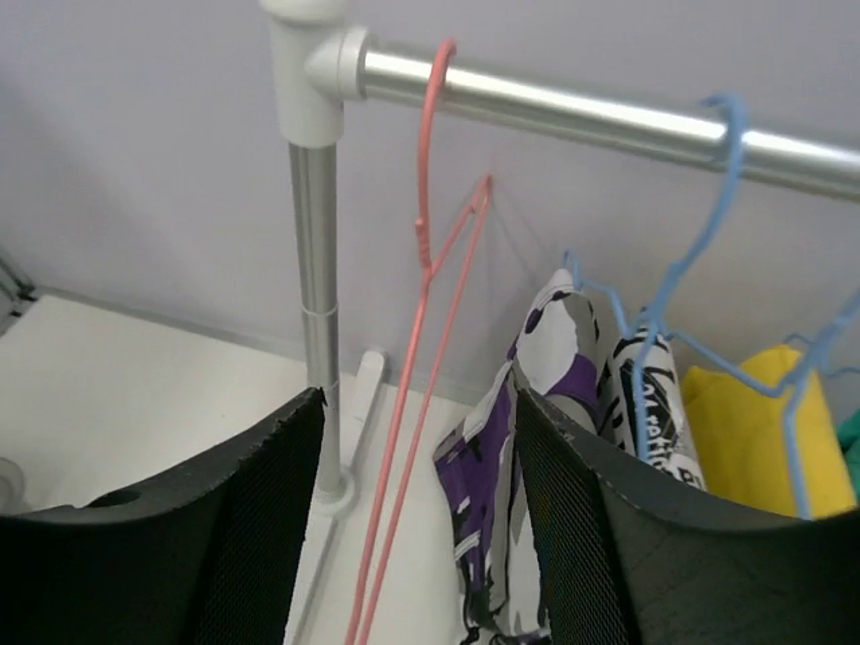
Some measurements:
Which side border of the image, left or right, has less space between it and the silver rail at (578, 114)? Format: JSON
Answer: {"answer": "right"}
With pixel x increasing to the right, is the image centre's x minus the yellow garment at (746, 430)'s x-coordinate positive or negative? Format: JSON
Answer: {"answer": "negative"}
